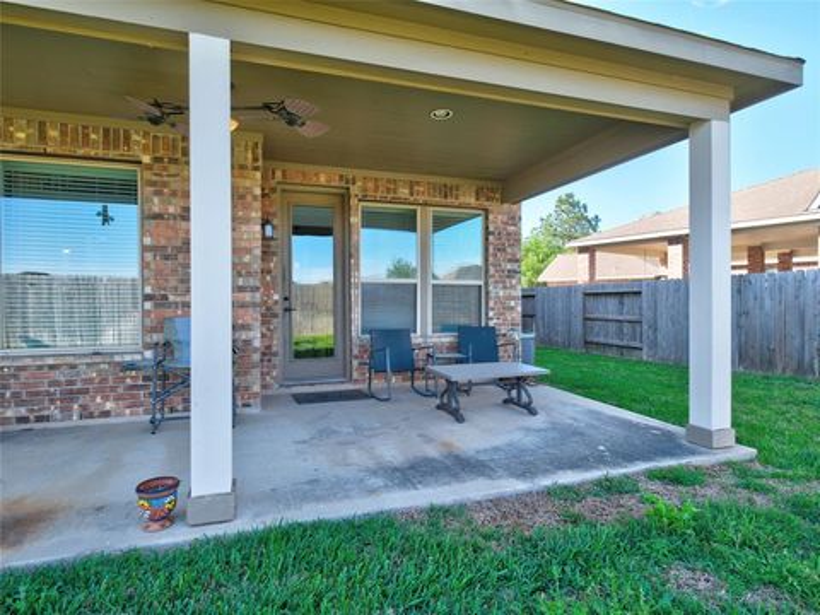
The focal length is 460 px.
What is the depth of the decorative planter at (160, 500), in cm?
221.7
